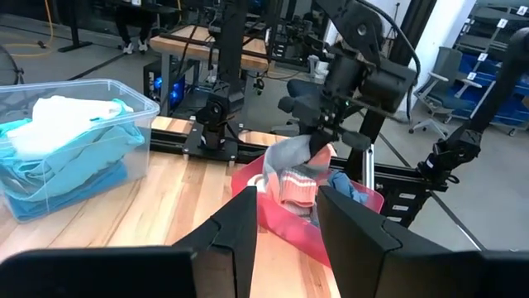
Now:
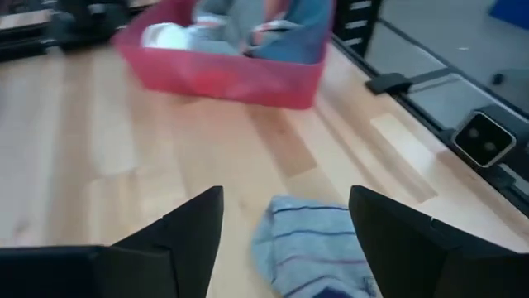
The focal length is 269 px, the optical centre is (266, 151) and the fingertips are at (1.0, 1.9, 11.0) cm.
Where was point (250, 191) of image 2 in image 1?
out of view
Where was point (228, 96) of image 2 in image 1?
[286, 238]
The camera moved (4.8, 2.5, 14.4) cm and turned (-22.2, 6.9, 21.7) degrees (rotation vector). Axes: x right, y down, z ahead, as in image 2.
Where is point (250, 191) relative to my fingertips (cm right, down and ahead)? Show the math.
Same point in image 1: out of view, so can't triangulate
Estimated depth ≈ 25.7 cm
Right of the camera = (x - centre x) · depth / focal length = (250 - 266) · 25.7 / 269 = -1.5 cm
Down from the camera = (y - centre y) · depth / focal length = (191 - 151) · 25.7 / 269 = 3.8 cm
From the fingertips = (right, down, depth) - fingertips = (-1.5, 3.8, 25.7) - (1.0, 1.9, 11.0) = (-2.5, 1.9, 14.7) cm
Between the fingers? no
